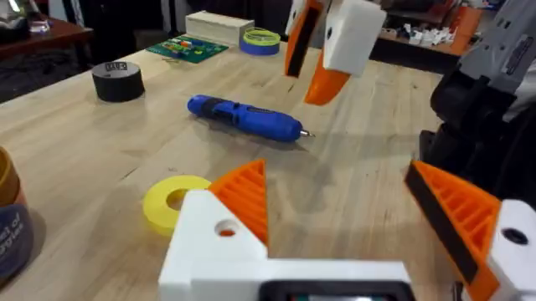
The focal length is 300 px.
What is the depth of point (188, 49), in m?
0.82
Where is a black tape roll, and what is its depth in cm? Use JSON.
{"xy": [118, 80], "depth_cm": 55.0}
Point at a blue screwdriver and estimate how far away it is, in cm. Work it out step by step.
Position in the image: (244, 118)
Opposite edges: (188, 104), (310, 134)
Size in pixels = √((310 - 188)² + (134 - 104)²) = 126 px
Physical size ≈ 21.9 cm
Depth = focal length · physical size / size in pixels = 300 · 21.9 / 126 = 52.1 cm
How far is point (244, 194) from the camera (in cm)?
16.3
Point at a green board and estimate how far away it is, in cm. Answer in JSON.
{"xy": [186, 48], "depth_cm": 82.6}
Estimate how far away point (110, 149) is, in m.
0.45
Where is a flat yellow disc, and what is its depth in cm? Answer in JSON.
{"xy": [172, 201], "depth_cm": 37.4}
